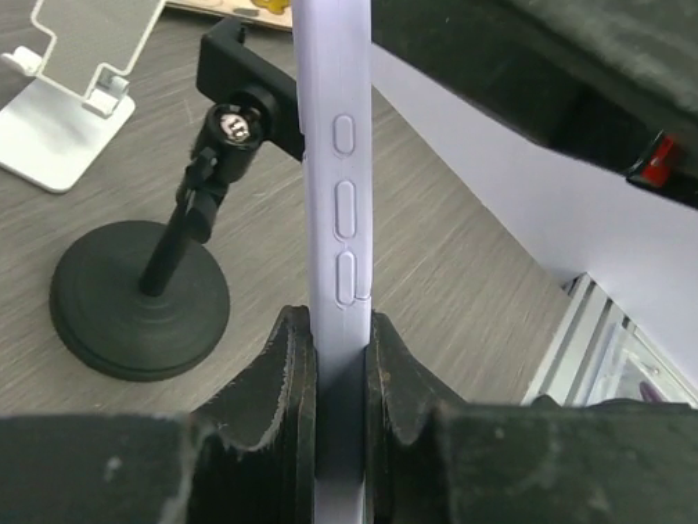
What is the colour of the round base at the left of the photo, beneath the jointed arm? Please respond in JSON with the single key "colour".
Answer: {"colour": "black"}
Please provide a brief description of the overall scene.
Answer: A dark gripper is closed around a slim lavender object with buttons along its edge, which appears to be a phone. It is positioned beside a black stand with a round base and a jointed arm, while a white stand is visible at the upper left. The items rest on a grey-brown surface with a wood-grain look, and there is a pale wall or panel on the right.
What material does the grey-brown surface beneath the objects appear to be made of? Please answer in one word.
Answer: Wood
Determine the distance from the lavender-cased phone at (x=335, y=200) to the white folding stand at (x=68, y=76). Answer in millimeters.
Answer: about 322 millimeters
